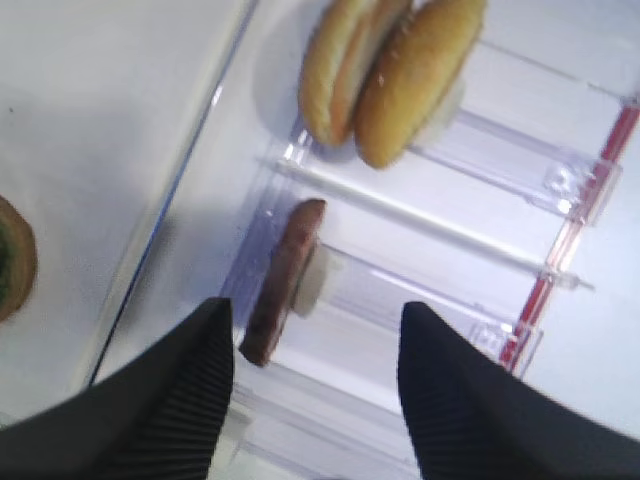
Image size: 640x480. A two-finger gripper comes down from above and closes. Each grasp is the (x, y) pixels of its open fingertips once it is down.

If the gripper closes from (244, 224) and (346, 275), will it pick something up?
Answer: Yes

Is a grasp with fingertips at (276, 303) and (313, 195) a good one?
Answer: No

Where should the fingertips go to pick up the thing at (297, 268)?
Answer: [[251, 261], [322, 288]]

